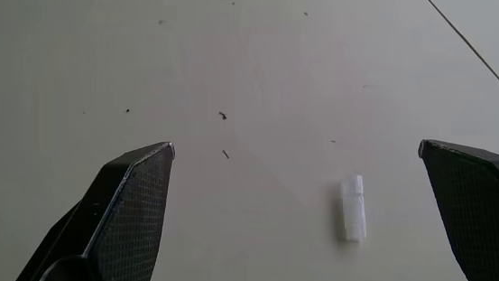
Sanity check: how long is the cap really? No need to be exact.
Looks like 32 millimetres.
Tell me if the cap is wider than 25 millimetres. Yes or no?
No.
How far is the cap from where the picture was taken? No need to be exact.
About 173 millimetres from the camera.
